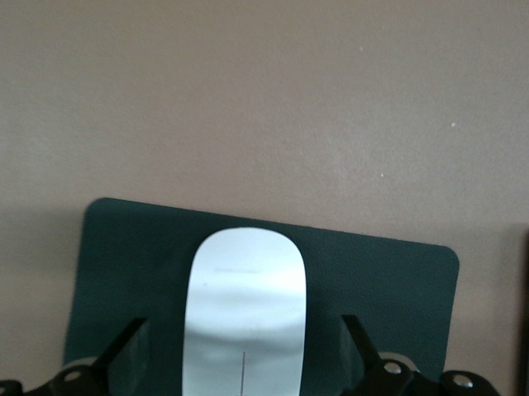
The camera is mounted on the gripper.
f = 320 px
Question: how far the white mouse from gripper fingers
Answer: Approx. 1.2 cm

